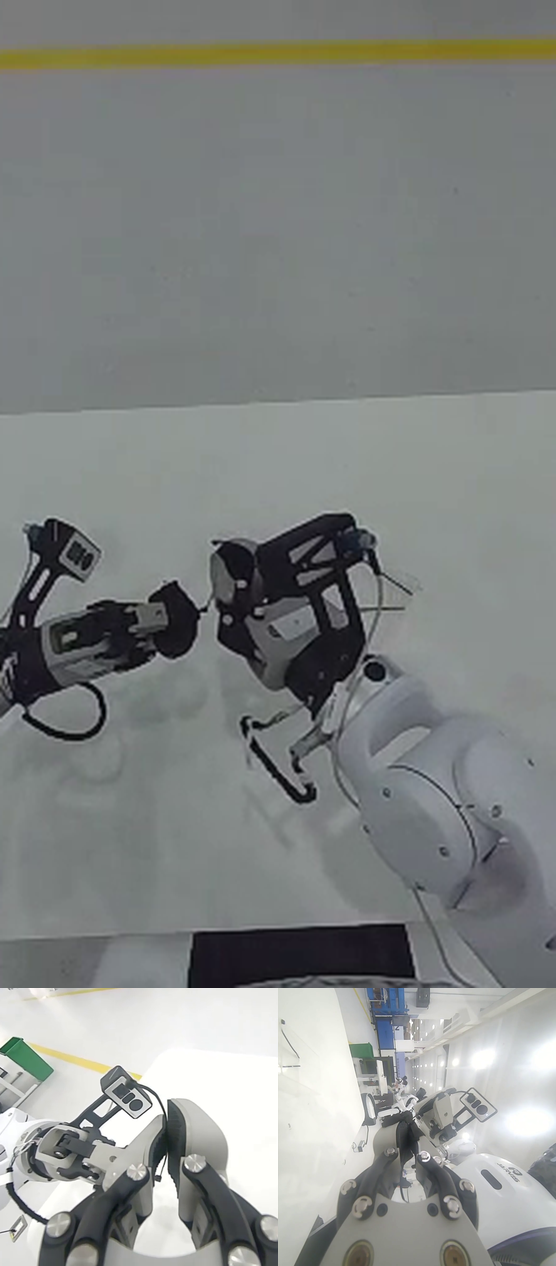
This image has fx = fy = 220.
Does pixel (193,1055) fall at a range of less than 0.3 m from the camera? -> no
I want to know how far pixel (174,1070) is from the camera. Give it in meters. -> 0.545
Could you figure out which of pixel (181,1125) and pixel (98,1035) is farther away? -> pixel (98,1035)
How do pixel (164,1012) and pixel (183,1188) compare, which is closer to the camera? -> pixel (183,1188)
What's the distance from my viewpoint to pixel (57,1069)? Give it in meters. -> 2.644
